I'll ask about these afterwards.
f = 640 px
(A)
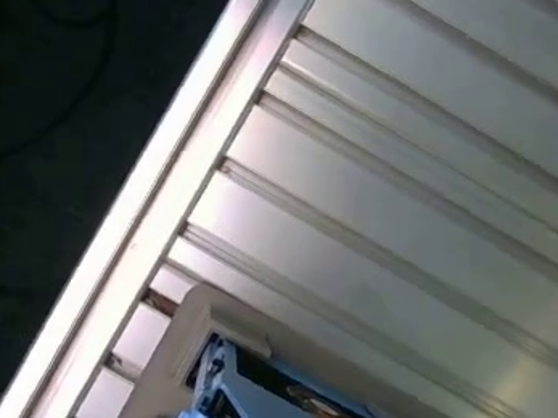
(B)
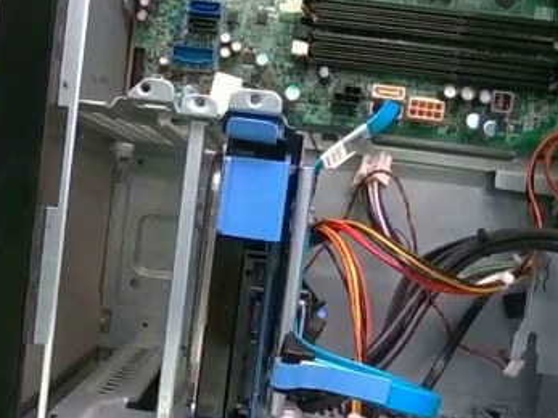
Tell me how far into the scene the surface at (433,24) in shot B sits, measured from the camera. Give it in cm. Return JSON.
{"result_cm": 35}
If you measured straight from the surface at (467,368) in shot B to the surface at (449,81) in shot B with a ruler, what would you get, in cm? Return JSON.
{"result_cm": 16}
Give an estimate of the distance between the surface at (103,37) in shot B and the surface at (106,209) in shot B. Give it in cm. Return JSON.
{"result_cm": 10}
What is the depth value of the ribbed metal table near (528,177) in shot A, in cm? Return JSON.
{"result_cm": 34}
